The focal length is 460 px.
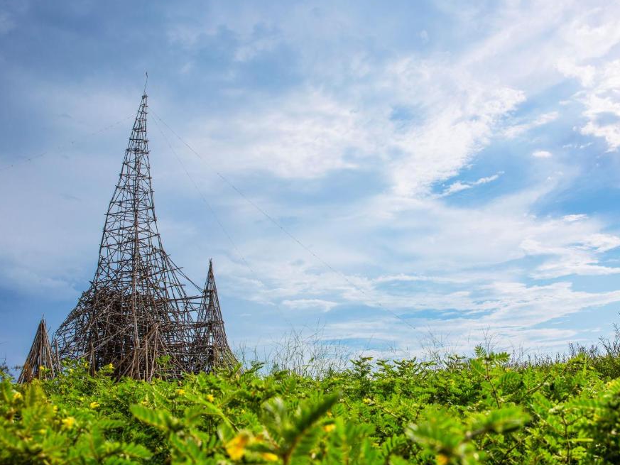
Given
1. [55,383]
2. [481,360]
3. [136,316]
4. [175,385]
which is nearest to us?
[481,360]

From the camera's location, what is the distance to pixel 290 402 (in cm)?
208

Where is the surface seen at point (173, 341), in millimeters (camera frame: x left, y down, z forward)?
(5001, 4015, 16483)

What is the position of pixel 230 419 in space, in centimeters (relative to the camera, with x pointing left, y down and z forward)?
(34, 81, 194)

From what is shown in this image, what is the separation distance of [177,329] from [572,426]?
16145 millimetres

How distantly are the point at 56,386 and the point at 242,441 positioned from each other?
18.8ft

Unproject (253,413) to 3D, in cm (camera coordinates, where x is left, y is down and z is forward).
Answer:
(25, 80, 199)

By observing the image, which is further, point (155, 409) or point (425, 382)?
point (425, 382)

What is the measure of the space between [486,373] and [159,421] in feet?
5.66

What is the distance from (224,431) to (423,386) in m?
2.73

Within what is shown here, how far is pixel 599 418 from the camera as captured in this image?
5.16 ft

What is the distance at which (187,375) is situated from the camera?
3472 mm

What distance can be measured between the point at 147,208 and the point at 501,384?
1692 centimetres

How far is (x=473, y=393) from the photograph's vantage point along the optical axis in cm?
312

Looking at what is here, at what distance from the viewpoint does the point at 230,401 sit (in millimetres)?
2368

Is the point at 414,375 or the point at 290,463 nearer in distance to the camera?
the point at 290,463

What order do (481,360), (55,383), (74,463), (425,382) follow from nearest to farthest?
(74,463)
(481,360)
(425,382)
(55,383)

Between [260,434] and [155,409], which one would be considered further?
[155,409]

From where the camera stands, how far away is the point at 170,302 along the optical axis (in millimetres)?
16894

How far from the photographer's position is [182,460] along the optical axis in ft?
3.94

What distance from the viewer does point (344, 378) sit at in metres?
3.86

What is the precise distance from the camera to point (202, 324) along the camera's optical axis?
16349mm

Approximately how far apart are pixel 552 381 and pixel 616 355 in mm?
12810
